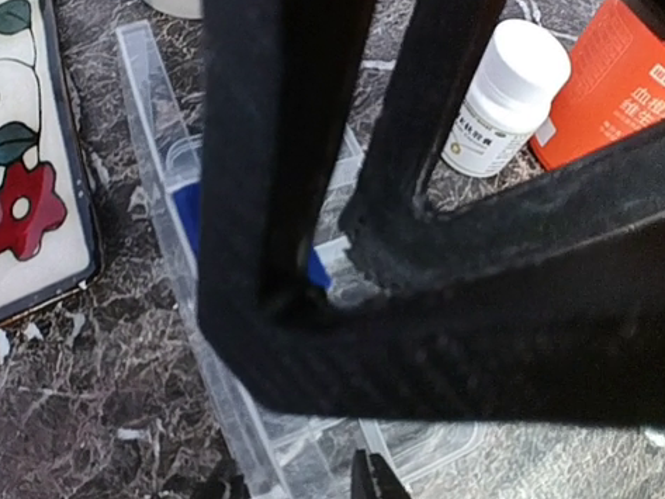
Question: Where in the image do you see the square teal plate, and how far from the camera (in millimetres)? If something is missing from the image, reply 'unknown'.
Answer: unknown

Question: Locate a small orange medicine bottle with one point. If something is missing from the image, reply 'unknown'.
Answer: unknown

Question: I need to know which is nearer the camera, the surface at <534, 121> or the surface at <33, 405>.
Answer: the surface at <33, 405>

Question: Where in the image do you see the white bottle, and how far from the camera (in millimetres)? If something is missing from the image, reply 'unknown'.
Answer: <499, 92>, 148 millimeters

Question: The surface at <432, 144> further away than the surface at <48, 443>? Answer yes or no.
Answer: no

